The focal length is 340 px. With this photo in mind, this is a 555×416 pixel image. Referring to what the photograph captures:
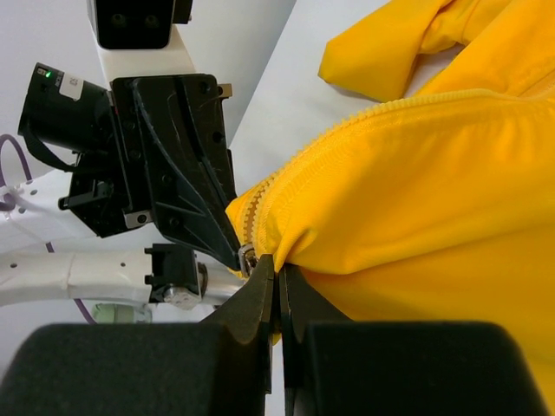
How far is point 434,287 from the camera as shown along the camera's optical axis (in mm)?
156

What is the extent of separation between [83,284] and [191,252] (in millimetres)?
147

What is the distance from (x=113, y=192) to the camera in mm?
302

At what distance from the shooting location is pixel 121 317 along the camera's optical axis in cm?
79.7

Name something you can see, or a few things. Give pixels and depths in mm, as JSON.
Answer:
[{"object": "jacket", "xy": [416, 199], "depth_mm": 149}]

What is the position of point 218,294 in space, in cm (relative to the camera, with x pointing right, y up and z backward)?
(-10.4, -13.0, -54.1)

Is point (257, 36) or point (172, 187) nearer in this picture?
point (172, 187)

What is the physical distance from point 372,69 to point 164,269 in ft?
1.258

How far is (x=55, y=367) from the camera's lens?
1.22 inches

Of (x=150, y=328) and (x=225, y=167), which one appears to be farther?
(x=225, y=167)

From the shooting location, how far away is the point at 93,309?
0.796 m

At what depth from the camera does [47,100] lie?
241 millimetres

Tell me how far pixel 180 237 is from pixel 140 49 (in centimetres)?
12.1

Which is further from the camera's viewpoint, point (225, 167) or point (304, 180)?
point (225, 167)

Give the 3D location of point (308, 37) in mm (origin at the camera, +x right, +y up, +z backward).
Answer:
(43, 310, -602)

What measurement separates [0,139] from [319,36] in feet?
1.849

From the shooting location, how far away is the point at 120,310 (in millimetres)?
801

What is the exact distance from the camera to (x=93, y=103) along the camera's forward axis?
258 mm
